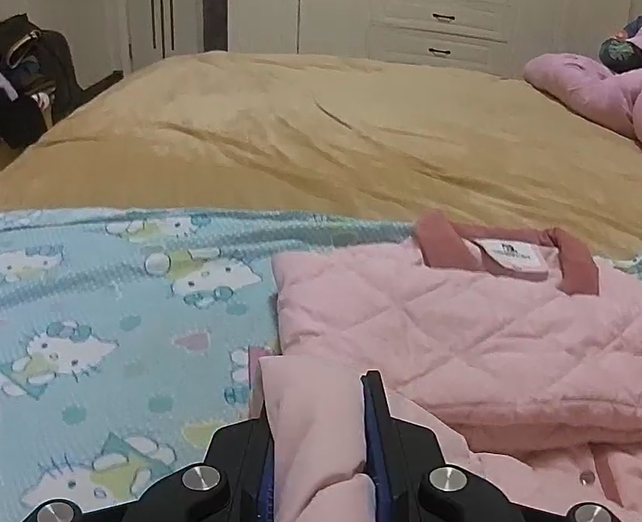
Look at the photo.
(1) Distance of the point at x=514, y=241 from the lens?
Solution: 57 cm
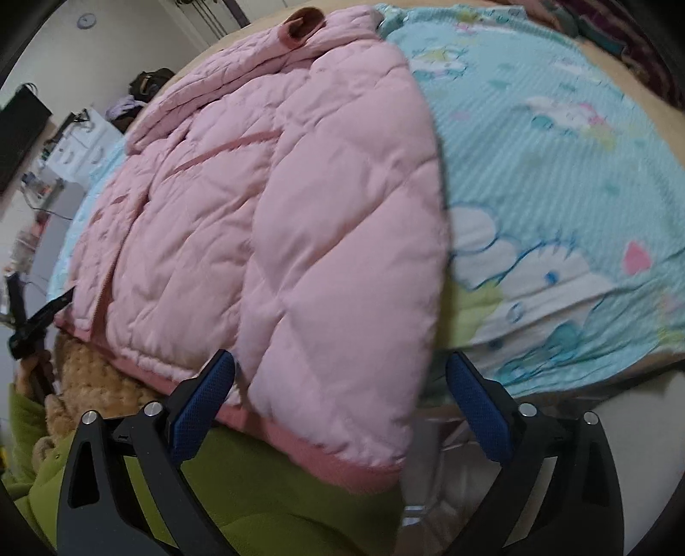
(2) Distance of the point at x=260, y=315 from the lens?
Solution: 11 cm
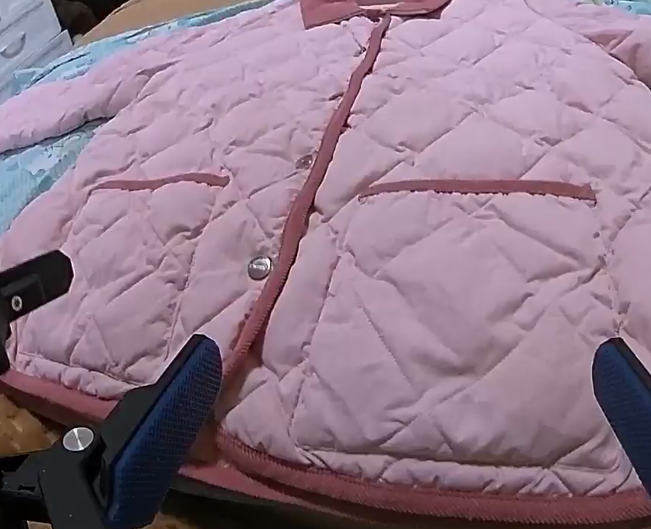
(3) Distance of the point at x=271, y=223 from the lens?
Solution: 28 cm
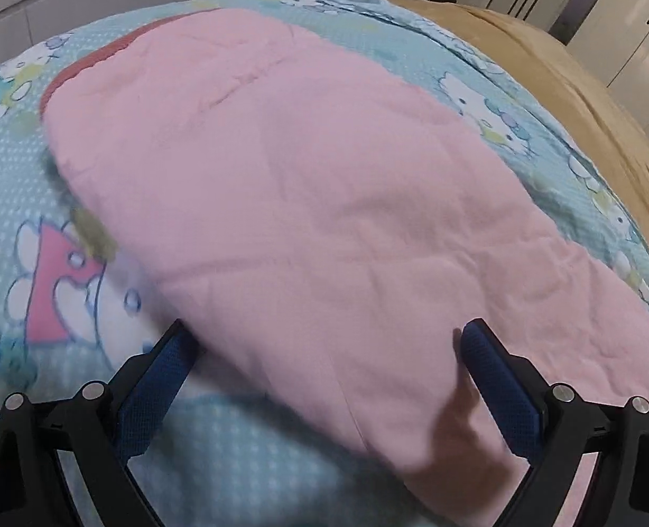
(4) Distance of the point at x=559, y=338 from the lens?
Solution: 13 cm
